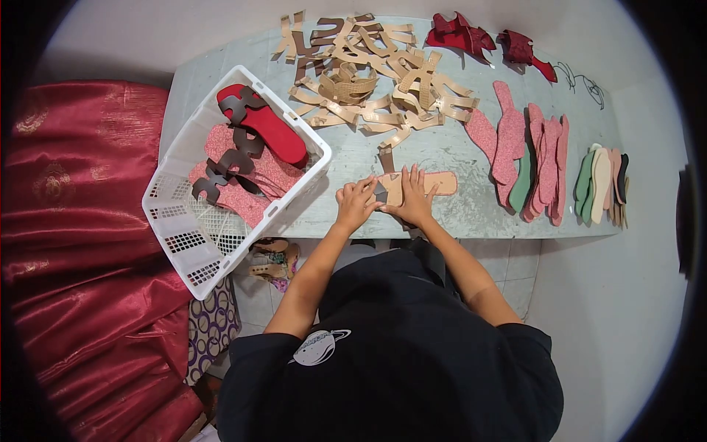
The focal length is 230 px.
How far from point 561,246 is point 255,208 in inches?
76.78

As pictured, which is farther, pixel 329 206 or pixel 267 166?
pixel 329 206

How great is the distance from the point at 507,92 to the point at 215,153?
786 millimetres

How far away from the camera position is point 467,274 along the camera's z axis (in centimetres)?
33.8

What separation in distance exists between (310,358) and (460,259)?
0.294 metres

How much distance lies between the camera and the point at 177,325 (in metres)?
0.696

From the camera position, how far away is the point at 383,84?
0.514 meters

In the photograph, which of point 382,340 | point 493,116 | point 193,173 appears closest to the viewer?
point 382,340

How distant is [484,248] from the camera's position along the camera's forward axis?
1.218 metres

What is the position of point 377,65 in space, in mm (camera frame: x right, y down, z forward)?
(79, -410, 488)

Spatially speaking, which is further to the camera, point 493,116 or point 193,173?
point 493,116

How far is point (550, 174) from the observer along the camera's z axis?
0.426m

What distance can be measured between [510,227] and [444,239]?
0.927 feet

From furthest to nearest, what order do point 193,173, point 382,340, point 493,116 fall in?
1. point 493,116
2. point 193,173
3. point 382,340

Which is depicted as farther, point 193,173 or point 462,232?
point 462,232

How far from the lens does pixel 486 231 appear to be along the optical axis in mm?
520

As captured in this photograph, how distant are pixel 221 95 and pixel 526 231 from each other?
2.784 ft

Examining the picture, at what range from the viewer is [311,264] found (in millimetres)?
400

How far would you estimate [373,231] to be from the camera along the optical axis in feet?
1.809

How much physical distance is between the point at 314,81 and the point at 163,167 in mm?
465

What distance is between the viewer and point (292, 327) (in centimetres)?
28.4

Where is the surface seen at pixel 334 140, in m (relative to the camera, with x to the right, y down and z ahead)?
(-0.033, -0.205, 0.545)

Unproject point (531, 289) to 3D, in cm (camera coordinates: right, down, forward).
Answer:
(132.4, 48.6, 117.5)
